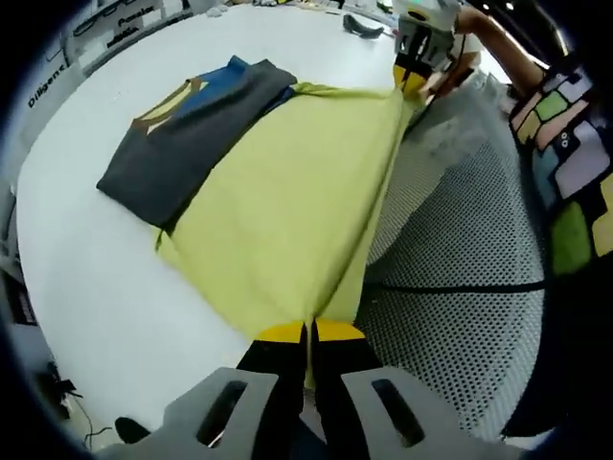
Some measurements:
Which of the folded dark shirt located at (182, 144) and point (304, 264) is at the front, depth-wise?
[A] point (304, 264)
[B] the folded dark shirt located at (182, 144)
A
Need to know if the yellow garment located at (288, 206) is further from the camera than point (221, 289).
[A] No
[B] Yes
B
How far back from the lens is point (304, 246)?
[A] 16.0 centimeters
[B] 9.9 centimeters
A
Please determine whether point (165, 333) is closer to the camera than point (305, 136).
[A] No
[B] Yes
B
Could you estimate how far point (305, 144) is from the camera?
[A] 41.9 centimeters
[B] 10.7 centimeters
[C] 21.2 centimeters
C
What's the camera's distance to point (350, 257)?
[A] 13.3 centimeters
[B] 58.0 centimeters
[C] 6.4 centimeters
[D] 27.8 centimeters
A
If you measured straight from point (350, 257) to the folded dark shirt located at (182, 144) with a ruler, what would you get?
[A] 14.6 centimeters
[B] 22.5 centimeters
B
